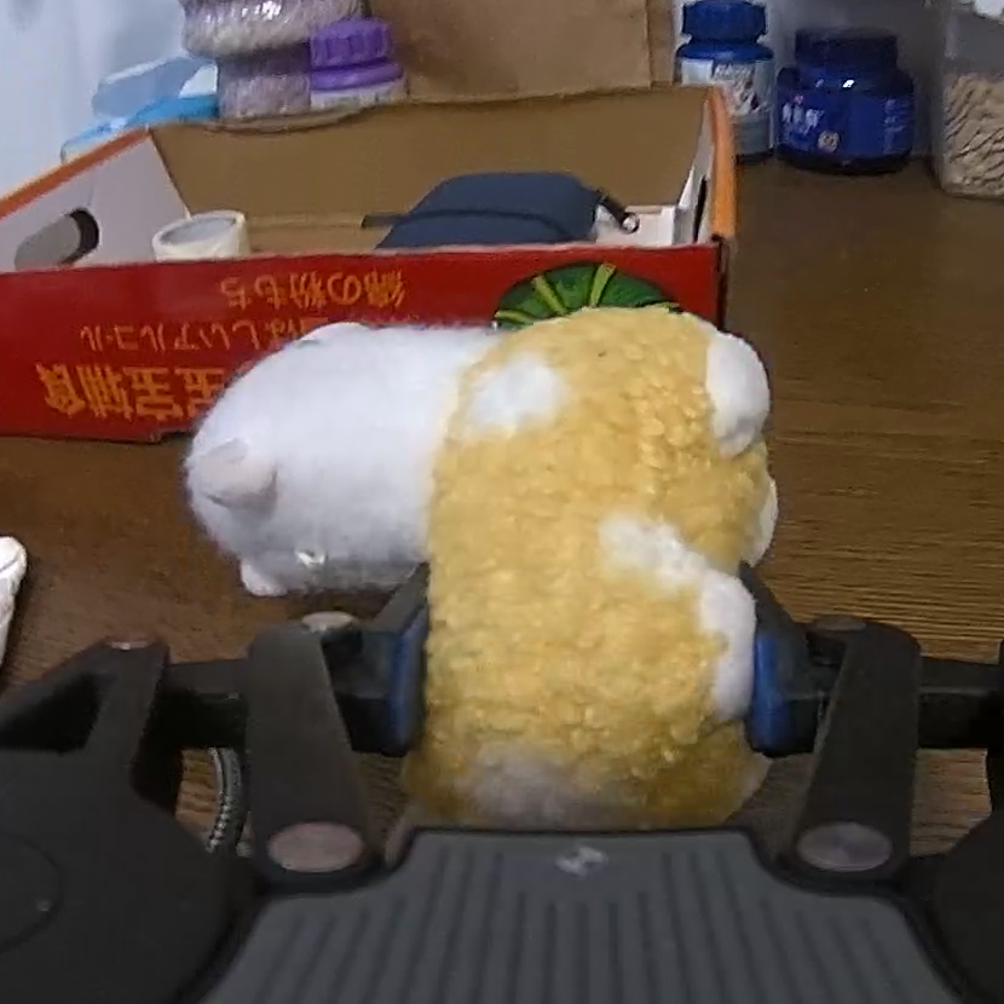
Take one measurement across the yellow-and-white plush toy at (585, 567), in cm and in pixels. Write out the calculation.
Actual size ≈ 4.2 cm
Edge pixels: (428, 560), (736, 575)
Apparent size = √((736 − 428)² + (575 − 560)²) = 308 px
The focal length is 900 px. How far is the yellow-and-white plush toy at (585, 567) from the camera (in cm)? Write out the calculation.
Distance = focal length × actual size / apparent size = 900 × 4.2 / 308 = 12.3 cm
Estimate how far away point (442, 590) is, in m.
0.12
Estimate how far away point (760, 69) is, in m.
0.53
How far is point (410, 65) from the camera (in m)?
0.59
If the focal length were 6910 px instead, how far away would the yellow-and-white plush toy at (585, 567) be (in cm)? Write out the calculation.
Distance = focal length × actual size / apparent size = 6910 × 4.2 / 308 = 94.2 cm
